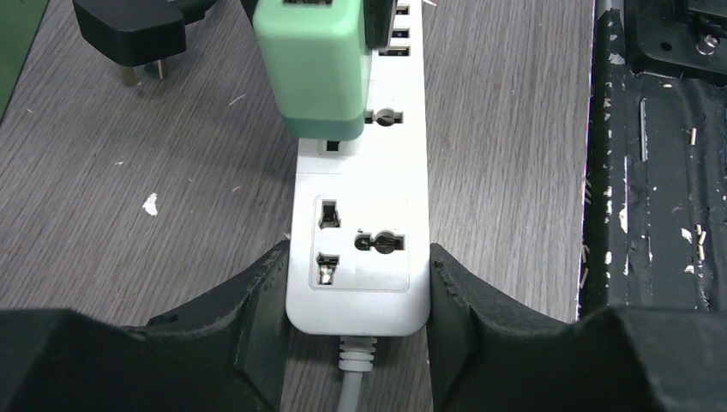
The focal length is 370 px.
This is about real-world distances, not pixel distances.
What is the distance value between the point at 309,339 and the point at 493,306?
8.7 cm

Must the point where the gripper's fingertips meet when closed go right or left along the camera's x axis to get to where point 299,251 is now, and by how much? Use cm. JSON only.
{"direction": "left", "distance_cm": 1.9}

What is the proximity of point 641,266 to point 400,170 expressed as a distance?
4.74 inches

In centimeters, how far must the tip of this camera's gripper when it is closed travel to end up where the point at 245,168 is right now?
6.7

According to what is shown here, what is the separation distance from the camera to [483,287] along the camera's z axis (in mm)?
97

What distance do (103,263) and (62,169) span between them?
0.169 feet

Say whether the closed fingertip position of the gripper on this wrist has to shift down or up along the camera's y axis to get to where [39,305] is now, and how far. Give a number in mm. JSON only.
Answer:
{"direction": "down", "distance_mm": 21}

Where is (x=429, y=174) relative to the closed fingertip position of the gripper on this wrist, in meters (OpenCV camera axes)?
(0.033, -0.034, 0.025)

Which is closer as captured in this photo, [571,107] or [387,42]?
[387,42]

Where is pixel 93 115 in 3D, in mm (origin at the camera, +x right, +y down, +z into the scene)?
(-131, -45, 177)

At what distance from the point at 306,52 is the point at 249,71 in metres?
0.115

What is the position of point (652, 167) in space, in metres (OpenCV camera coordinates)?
(0.143, -0.020, 0.181)

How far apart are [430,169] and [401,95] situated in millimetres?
42

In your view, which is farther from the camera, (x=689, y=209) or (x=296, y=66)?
(x=689, y=209)

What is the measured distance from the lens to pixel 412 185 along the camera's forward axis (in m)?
0.134

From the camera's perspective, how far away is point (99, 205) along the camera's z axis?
16.2 cm

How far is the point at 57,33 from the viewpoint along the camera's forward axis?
194mm

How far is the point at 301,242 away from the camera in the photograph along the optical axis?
128 millimetres

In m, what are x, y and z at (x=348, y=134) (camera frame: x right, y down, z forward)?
(-0.005, -0.024, 0.119)

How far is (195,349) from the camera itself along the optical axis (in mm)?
61

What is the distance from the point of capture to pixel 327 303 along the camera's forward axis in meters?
0.121

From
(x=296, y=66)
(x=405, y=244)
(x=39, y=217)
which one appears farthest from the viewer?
(x=39, y=217)

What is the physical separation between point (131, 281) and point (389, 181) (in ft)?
0.371

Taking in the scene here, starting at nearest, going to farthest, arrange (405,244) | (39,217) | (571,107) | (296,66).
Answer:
(296,66) → (405,244) → (39,217) → (571,107)

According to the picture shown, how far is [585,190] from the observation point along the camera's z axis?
17.7 centimetres

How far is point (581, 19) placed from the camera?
21.5 centimetres

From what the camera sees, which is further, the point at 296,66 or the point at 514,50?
the point at 514,50
